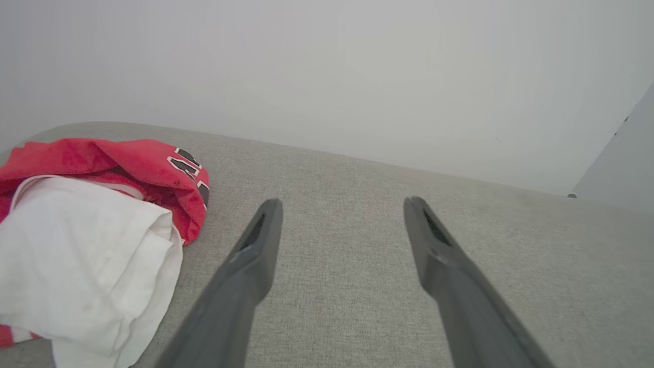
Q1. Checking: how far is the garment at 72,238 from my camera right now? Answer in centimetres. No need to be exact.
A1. The garment at 72,238 lies at roughly 20 centimeters from the camera.

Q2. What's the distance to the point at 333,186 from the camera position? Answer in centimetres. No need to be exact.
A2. The point at 333,186 lies at roughly 38 centimeters from the camera.

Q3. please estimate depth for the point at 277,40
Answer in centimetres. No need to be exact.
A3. The scene depth at the point at 277,40 is 48 centimeters.

